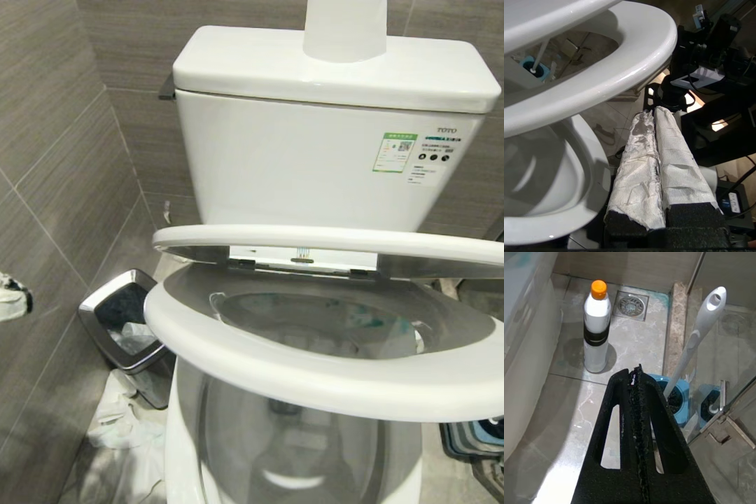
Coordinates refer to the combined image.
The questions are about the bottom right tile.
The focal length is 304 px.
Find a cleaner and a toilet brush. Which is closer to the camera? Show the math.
Cleaner: at (597, 326), depth ≈ 64.7 cm
Toilet brush: at (699, 331), depth ≈ 41.4 cm
Comparison: 41.4 < 64.7
Closer: toilet brush
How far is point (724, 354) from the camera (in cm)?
46.9
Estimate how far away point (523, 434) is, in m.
0.720
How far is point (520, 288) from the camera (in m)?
0.409
